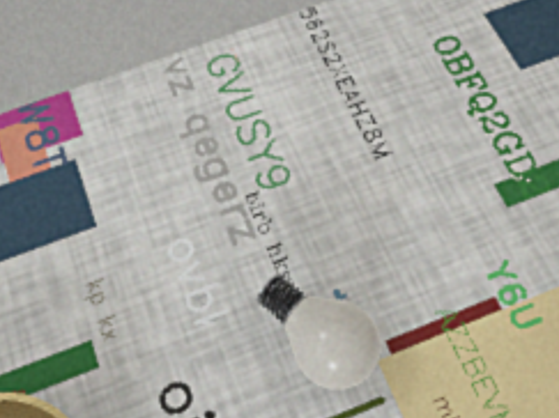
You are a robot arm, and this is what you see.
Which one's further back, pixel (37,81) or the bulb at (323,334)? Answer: pixel (37,81)
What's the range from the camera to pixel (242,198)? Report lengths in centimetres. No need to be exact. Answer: ~35 centimetres
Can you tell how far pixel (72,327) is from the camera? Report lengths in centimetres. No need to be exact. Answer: ~33 centimetres
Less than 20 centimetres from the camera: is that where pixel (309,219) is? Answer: no
